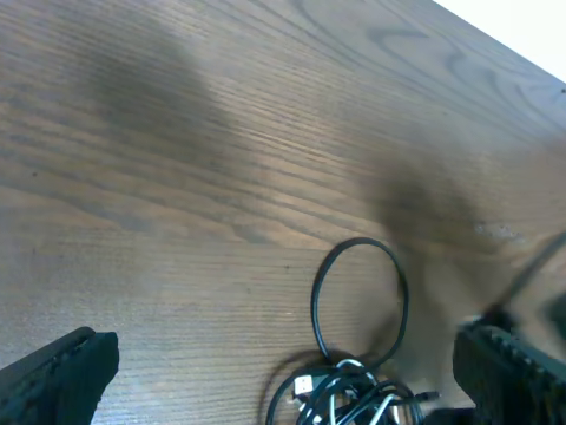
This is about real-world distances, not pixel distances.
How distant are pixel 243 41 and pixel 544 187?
49.3 cm

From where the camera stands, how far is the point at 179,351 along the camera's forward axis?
0.825 ft

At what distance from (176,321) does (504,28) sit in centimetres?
62.0

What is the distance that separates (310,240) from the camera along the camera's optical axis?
0.32 m

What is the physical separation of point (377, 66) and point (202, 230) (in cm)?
27.6

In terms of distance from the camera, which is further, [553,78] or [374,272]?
[553,78]

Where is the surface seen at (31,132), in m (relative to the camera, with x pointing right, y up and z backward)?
(-0.154, 0.049, -0.234)

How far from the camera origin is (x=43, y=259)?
8.77 inches

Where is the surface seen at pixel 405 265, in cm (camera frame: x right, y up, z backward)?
(12.0, -5.2, -37.6)

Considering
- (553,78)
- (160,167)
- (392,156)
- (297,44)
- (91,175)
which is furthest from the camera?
(553,78)

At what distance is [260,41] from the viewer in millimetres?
341

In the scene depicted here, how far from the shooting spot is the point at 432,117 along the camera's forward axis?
1.478ft

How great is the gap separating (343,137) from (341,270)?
5.04 inches

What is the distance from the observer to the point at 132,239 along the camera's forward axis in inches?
9.87

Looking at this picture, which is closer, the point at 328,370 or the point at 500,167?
the point at 328,370

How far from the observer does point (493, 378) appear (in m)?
0.08

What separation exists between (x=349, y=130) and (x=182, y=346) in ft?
0.81

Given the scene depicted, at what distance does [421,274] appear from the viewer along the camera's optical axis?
385 millimetres

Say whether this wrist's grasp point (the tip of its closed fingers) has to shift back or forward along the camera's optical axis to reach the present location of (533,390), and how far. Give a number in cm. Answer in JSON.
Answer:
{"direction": "back", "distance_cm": 2.5}

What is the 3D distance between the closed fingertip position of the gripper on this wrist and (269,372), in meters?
0.20

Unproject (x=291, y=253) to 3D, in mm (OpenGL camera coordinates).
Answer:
(7, -33, -312)

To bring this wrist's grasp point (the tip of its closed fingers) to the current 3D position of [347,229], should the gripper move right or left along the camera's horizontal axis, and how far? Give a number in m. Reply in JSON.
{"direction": "right", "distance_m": 0.058}

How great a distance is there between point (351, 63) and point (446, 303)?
269mm

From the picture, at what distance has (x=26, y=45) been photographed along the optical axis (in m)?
0.24

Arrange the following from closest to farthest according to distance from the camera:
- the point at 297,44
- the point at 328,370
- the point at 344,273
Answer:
1. the point at 328,370
2. the point at 344,273
3. the point at 297,44

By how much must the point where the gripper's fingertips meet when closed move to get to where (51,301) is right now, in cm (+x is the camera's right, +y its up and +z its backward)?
(-13.4, -1.7, -12.6)

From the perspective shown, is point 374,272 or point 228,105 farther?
point 374,272
